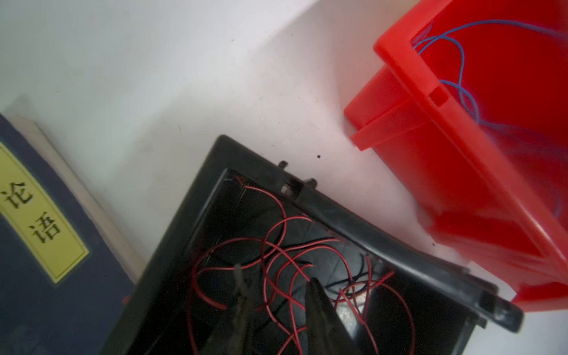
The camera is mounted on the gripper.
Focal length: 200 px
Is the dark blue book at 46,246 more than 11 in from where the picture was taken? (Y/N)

N.

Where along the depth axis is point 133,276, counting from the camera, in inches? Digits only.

5.2

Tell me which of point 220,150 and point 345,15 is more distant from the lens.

point 345,15

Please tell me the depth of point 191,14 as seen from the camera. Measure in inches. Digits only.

6.3

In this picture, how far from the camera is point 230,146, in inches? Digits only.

3.0

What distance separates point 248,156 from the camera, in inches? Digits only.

3.0

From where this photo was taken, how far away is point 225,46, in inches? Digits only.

6.3

